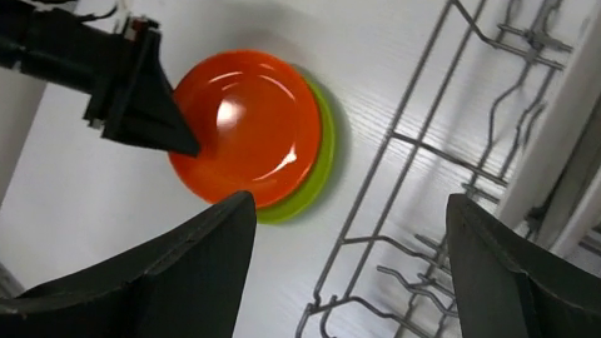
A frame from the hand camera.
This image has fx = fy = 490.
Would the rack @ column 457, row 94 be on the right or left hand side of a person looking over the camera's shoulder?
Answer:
Right
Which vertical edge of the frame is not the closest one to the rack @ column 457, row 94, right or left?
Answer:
Left
